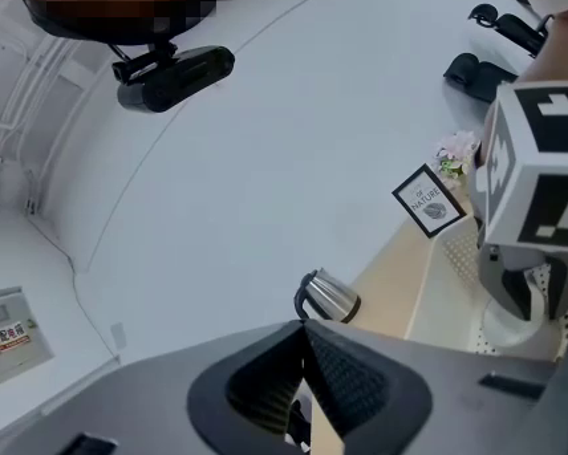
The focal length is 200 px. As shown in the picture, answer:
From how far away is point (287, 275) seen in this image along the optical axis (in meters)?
0.98

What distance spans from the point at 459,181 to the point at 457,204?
78mm

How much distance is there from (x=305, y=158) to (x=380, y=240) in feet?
1.79

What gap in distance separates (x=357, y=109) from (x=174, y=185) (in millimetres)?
1076

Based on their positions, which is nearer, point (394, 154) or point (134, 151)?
point (394, 154)

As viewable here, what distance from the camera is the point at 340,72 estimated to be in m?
0.91

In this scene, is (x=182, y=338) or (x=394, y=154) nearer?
(x=394, y=154)

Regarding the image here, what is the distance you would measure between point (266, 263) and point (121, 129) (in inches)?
53.00

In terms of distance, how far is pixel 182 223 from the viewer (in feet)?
3.44

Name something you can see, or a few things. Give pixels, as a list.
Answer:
- cup (510, 332)

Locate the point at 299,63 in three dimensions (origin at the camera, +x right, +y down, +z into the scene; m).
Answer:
(0.076, -0.930, 0.935)

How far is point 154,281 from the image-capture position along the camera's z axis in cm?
109.0

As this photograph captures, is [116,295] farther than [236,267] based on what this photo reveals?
Yes

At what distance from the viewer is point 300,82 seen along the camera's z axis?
939 millimetres

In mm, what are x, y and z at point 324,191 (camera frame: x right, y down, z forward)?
(195, -174, 944)

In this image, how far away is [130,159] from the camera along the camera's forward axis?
1.09 meters

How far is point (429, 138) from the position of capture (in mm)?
859

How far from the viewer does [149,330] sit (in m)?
1.11
